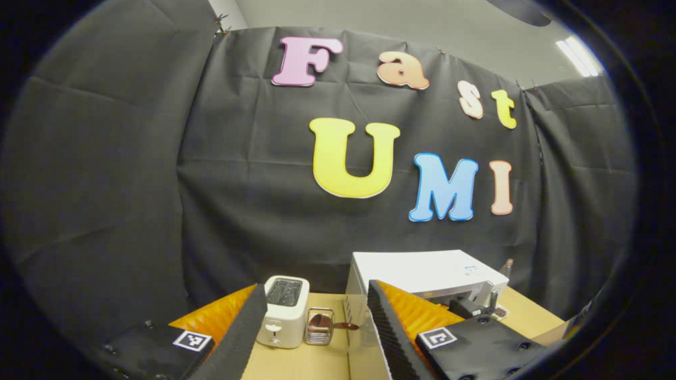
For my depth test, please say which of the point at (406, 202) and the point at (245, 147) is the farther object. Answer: The point at (406, 202)
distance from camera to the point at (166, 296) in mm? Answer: 504 mm
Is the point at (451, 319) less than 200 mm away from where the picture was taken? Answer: Yes
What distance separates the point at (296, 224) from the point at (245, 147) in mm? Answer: 378 mm
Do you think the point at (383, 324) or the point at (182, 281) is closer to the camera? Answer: The point at (383, 324)
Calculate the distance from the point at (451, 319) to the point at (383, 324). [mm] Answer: 39 mm
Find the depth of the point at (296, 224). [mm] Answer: 762 mm
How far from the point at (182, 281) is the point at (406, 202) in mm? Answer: 985 mm
